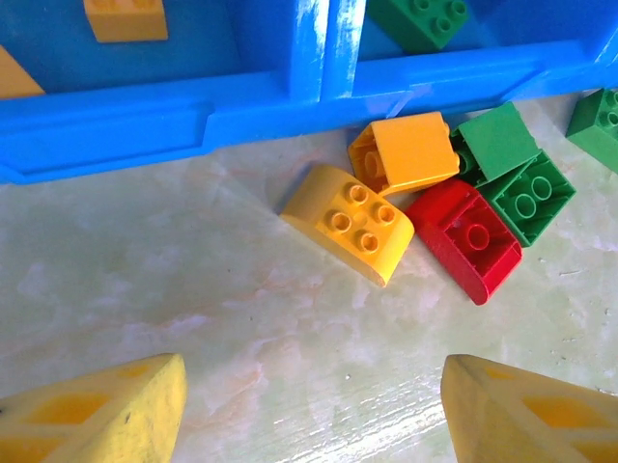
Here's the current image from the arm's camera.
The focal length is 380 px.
If you extend the line from the yellow lego at column 361, row 229 through the red lego at column 454, row 219 beyond the red lego at column 454, row 219, does it keep heading right or left horizontally?

right

If the arms must not cross, with one working from the image's left and the other from its right, which object goes to the right arm, the yellow lego at column 361, row 229 or the red lego at column 454, row 219?

the red lego

